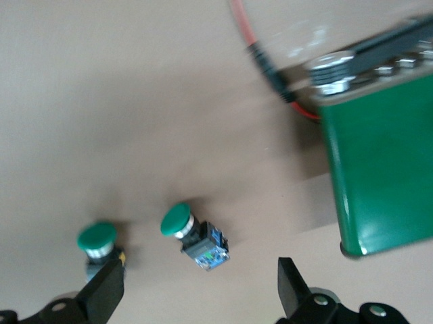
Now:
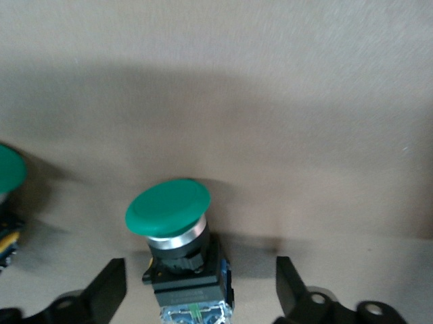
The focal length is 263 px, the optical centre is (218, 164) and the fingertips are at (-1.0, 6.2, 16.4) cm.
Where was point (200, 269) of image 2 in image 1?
[199, 238]
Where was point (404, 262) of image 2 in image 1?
[303, 195]
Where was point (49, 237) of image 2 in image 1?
[136, 250]
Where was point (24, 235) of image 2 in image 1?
[126, 253]
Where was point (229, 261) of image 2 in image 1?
[218, 228]
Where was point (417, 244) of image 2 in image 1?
[303, 183]
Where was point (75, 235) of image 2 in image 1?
[146, 245]
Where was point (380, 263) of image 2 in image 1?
[292, 200]
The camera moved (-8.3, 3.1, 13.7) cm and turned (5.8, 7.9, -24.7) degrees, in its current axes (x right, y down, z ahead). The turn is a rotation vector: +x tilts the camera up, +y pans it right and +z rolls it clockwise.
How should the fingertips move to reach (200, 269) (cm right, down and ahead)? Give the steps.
In image 1: (199, 238)
Lens distortion: small
Corrected for the turn = (199, 238) rotated by (-5.8, -7.9, 24.7) degrees = (125, 246)
Parallax in x = 125 - 200 = -75 px
Pixels from centre = 125 - 218 = -93 px
Depth = (focal length * move right - pixels from centre * move ahead) / parallax = (263 * (-8.3) - (-93) * 13.7) / (-75) = (-2182.9 - (-1274.1)) / (-75) = -908.8 / (-75) = 12.1 cm
Right of the camera = (x - centre x) * depth / focal length = (200 - 218) * 12.1 / 263 = -0.8 cm
Down from the camera = (y - centre y) * depth / focal length = (269 - 164) * 12.1 / 263 = 4.8 cm
From the fingertips = (right, down, depth) - fingertips = (-0.8, 4.8, 12.1) - (-1.0, 6.2, 16.4) = (0.2, -1.4, -4.3) cm
Between the fingers? maybe
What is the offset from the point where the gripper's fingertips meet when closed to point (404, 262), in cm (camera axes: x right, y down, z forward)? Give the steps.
In image 1: (303, 195)
Lens distortion: small
Corrected for the turn = (303, 195) rotated by (-5.8, -7.9, 24.7) degrees = (241, 245)
Parallax in x = 241 - 404 = -163 px
Pixels from centre = 241 - 218 = 23 px
Depth = (focal length * move right - pixels from centre * move ahead) / parallax = (263 * (-8.3) - 23 * 13.7) / (-163) = (-2182.9 - 315.1) / (-163) = -2498 / (-163) = 15.3 cm
Right of the camera = (x - centre x) * depth / focal length = (404 - 218) * 15.3 / 263 = 10.8 cm
Down from the camera = (y - centre y) * depth / focal length = (262 - 164) * 15.3 / 263 = 5.7 cm
From the fingertips = (right, down, depth) - fingertips = (10.8, 5.7, 15.3) - (-1.0, 6.2, 16.4) = (11.8, -0.5, -1.1) cm
Between the fingers? no
